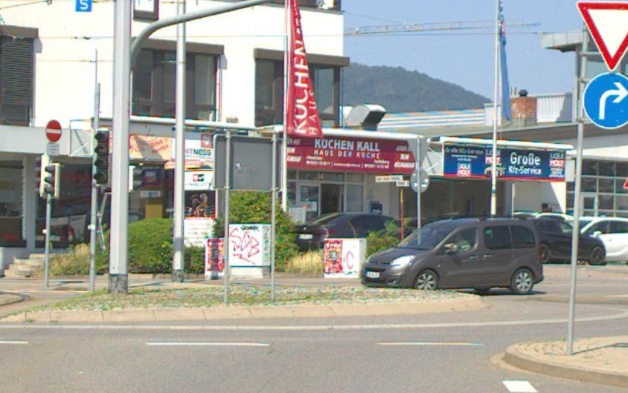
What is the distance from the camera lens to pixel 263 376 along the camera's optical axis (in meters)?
26.3

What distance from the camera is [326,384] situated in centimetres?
2519

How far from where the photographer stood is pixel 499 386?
2550cm

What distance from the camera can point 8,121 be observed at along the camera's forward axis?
7503cm

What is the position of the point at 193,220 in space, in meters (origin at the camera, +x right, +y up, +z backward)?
(-3.30, -0.67, -72.85)

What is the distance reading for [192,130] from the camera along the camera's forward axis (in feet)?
254

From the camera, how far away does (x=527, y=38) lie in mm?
70610

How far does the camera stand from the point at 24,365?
26943mm

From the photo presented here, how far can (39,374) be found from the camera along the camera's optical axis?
1016 inches

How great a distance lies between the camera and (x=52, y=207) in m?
77.3
